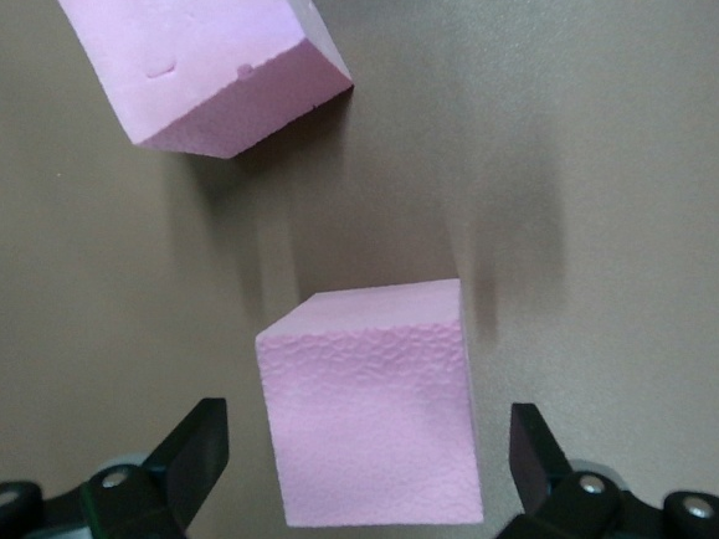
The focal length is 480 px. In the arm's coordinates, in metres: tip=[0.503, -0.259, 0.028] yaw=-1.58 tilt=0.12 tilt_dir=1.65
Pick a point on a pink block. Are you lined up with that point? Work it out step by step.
Pink block: pixel (370, 415)
Going straight down, the gripper lands at: (369, 428)
Error right in the image ≈ 0.006 m
Error up in the image ≈ 0.017 m
Image right, in the arm's axes = (cos(yaw), sin(yaw)) = (cos(-1.58), sin(-1.58)) = (-0.009, -1.000)
Image up, in the arm's axes = (-sin(yaw), cos(yaw)) = (1.000, -0.009)
Move = error right × image right + error up × image up = 0.006 × (-0.009, -1.000) + 0.017 × (1.000, -0.009) = (0.017, -0.006) m
Target = tip + move = (0.503, -0.259) + (0.017, -0.006) = (0.520, -0.265) m
Length of the move = √(0.017² + (-0.006)²) = 0.018 m
Lined up (within 0.02 m)? 0.018 < 0.02, so yes
